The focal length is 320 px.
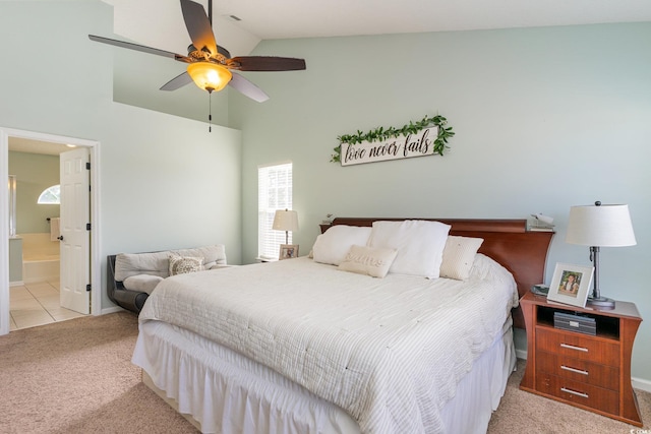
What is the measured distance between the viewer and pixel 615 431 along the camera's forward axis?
1.88m

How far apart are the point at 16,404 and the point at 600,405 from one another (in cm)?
378

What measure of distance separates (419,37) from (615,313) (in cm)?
292

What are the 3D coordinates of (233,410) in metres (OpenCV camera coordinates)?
(-0.47, 0.99, 1.66)

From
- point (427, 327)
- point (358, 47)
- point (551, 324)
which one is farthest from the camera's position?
point (358, 47)

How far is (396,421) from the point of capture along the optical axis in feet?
3.67

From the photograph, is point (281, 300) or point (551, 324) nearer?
point (281, 300)

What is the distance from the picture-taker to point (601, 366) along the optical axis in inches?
80.0

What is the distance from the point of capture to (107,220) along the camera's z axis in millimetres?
3953

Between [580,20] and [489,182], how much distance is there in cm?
136

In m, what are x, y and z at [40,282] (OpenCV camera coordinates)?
(-5.21, 1.19, 5.91)

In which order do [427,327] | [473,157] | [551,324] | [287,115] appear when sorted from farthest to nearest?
[287,115], [473,157], [551,324], [427,327]

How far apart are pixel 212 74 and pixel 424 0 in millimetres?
1846

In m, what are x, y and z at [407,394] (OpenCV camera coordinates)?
(0.29, 0.64, 1.16)

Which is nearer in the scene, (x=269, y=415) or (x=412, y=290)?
(x=269, y=415)

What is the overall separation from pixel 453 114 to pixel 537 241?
1379mm

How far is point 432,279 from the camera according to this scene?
8.10 feet

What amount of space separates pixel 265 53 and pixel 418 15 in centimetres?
263

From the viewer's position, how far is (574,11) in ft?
7.79

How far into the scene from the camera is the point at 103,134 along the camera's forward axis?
154 inches

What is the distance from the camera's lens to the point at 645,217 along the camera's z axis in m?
2.32

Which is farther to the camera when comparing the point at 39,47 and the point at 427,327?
the point at 39,47

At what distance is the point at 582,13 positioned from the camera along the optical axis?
2379 mm
